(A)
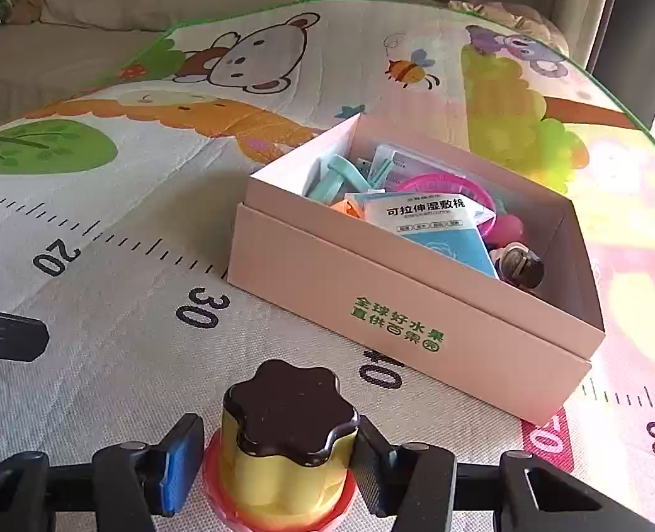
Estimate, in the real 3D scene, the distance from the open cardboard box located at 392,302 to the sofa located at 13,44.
About 139.9 cm

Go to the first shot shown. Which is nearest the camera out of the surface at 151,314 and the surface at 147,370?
The surface at 147,370

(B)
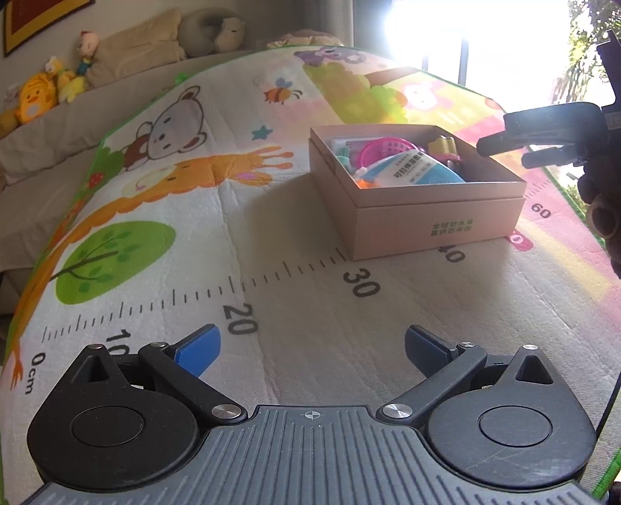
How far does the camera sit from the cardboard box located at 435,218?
About 23.7 cm

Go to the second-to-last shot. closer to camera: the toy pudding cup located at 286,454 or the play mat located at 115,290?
The toy pudding cup

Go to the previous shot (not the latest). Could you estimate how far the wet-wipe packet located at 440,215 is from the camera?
About 26.1 cm

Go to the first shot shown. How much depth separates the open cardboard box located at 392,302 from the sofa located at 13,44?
About 80.4 cm

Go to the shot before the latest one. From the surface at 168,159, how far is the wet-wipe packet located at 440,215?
About 24.5 cm

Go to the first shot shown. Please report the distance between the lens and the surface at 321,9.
About 73.4 cm

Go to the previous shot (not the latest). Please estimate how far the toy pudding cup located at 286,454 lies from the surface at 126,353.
About 13.4 cm

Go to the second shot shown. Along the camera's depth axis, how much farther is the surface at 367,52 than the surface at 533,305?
About 36.4 cm

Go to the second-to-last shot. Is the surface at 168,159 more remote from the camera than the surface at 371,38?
No

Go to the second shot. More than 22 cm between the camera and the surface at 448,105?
Yes

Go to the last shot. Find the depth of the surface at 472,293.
About 21.5 cm

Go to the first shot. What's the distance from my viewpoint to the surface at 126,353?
About 20.5 cm

